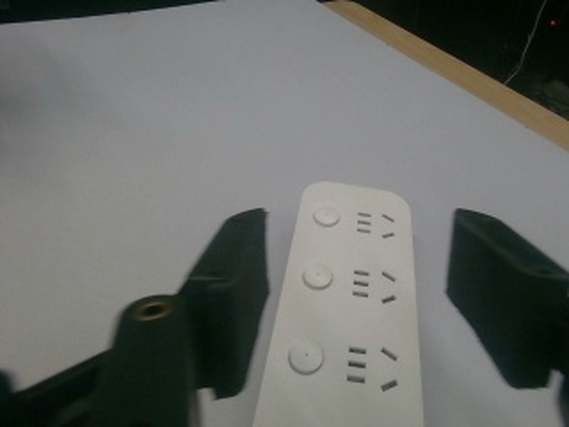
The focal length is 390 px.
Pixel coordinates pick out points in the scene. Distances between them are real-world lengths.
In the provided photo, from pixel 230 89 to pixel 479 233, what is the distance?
1.101 ft

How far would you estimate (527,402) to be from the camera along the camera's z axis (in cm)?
18.7

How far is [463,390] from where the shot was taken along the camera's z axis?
0.191 metres

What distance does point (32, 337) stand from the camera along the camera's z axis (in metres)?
0.202

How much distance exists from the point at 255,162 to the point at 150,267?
117 millimetres

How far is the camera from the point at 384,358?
16.6 cm

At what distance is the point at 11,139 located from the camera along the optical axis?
1.008 feet

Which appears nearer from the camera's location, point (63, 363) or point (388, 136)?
point (63, 363)

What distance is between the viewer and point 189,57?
0.422m

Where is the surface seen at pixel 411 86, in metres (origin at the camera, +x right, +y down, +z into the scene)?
(0.140, -0.140, 0.413)

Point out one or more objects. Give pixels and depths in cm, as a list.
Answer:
- strip [344,292]: 18.9 cm

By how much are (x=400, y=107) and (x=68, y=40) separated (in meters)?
0.359

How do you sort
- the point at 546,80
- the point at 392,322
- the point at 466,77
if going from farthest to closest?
the point at 546,80 → the point at 466,77 → the point at 392,322

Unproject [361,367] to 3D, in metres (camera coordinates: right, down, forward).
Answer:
(0.034, 0.067, 0.165)

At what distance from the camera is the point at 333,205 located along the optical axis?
0.756 feet

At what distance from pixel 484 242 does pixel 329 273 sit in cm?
11.6

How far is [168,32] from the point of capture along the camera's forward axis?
0.460 meters

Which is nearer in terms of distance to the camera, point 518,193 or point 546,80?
point 518,193
